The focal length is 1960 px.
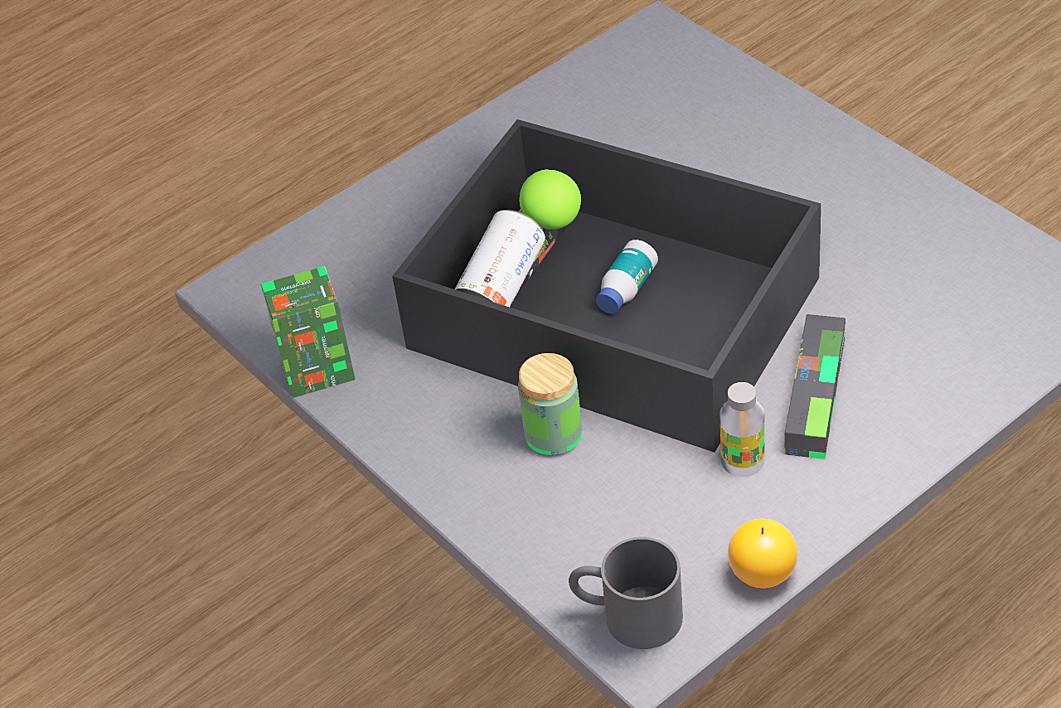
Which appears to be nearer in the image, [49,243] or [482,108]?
[482,108]

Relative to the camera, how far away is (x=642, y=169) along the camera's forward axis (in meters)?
2.346

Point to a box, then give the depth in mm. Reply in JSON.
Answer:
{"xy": [815, 386], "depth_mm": 2169}

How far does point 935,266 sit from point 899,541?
0.617m

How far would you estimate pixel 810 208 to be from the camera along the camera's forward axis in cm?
225.0

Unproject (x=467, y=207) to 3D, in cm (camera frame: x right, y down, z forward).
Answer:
(-7.6, -17.4, 233.4)

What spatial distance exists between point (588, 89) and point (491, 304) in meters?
0.543

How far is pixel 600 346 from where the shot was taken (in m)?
2.136

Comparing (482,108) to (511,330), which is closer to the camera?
(511,330)

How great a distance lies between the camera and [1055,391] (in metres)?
2.198

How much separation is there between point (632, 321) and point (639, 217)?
16.0 centimetres

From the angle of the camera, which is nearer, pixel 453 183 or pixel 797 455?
pixel 797 455

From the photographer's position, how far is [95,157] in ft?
11.777

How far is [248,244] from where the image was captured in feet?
11.118

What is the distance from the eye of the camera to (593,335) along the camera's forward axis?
7.022 ft

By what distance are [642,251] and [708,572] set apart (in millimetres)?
453

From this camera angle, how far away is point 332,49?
3.751m

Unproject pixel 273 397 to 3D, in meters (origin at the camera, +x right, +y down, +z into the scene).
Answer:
(-0.412, 0.070, 3.131)

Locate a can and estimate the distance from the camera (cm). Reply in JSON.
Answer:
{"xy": [502, 258], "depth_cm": 224.5}
